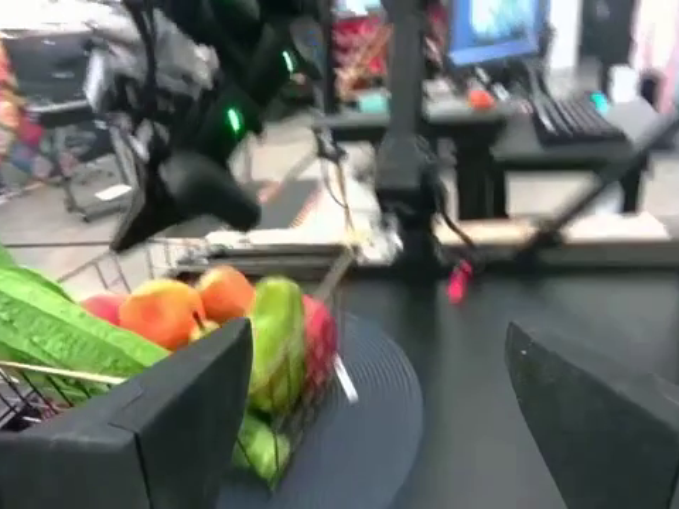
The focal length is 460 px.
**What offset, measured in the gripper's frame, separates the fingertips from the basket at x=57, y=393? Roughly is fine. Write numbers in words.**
Left twenty-three centimetres; down sixteen centimetres; forward twenty centimetres

